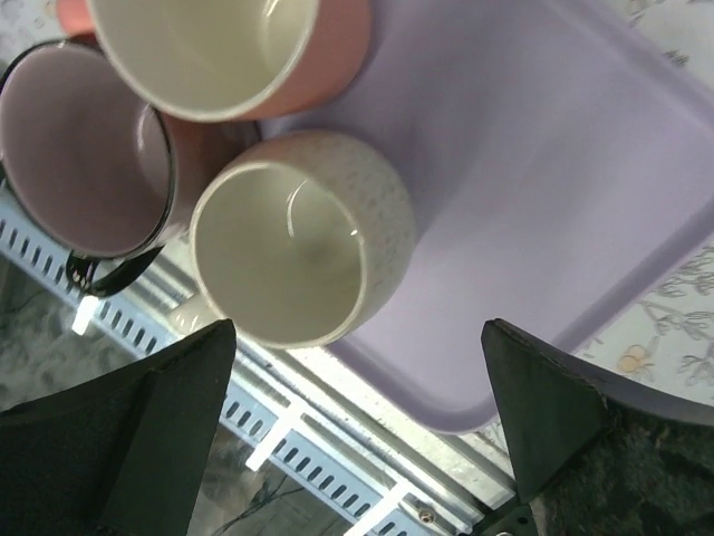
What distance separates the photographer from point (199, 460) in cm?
11.5

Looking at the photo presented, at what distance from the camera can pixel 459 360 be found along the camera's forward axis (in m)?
0.261

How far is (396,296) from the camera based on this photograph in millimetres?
258

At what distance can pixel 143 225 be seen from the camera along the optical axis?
8.64 inches

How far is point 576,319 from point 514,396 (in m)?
0.139

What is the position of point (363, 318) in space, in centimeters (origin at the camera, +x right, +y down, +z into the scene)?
(0.1, 1.8, 17.7)

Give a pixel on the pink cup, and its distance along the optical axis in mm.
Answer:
(229,50), 179 mm

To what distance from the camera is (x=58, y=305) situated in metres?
0.332

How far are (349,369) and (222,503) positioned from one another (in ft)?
0.619

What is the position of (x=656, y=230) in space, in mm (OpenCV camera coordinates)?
(145, -21, 212)

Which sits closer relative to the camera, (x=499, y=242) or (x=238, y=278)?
(x=238, y=278)

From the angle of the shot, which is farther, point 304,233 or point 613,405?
point 304,233

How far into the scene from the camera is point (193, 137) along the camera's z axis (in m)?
0.179

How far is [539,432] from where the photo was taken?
0.335ft

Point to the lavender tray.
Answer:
[534,168]

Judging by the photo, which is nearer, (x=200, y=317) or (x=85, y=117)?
(x=85, y=117)

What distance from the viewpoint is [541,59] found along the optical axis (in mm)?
201

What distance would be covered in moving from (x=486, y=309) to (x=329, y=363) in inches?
4.24

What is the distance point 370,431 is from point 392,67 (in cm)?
22.6
